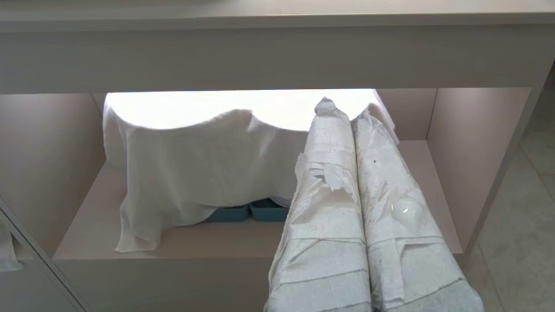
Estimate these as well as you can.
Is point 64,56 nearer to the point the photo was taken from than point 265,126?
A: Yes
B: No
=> A
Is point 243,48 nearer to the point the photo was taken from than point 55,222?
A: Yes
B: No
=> A
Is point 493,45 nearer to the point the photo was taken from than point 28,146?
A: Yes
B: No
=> A
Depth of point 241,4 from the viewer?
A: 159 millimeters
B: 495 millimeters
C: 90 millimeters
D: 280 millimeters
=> B
